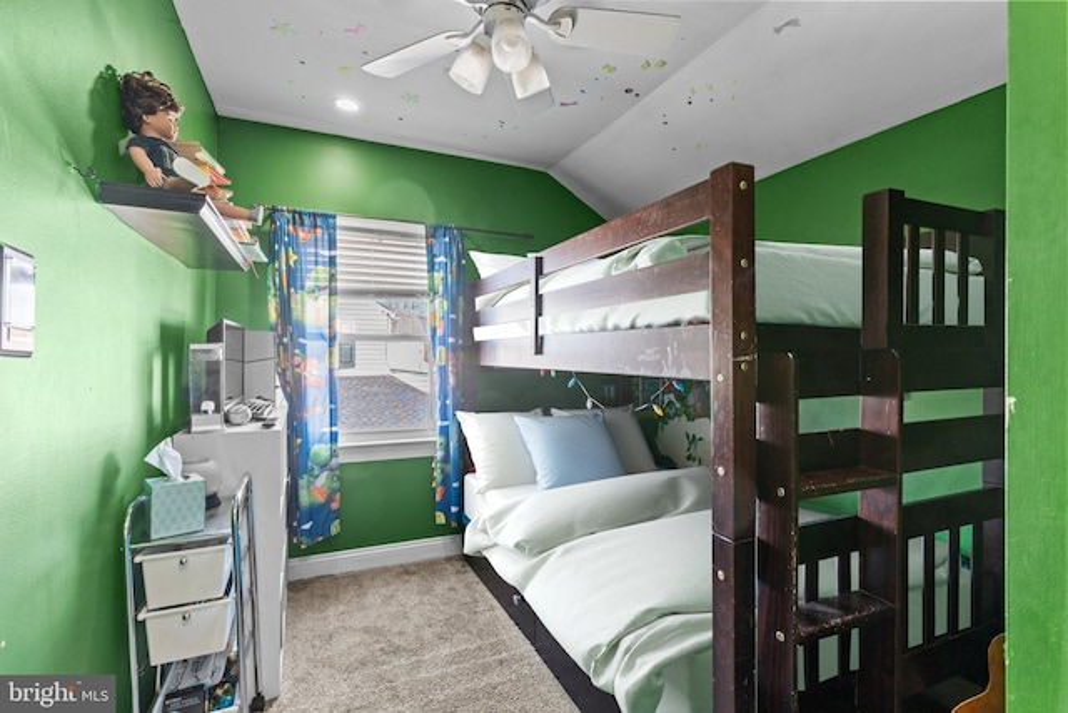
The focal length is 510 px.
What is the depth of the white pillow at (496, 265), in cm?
312.5
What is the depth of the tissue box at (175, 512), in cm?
138.2
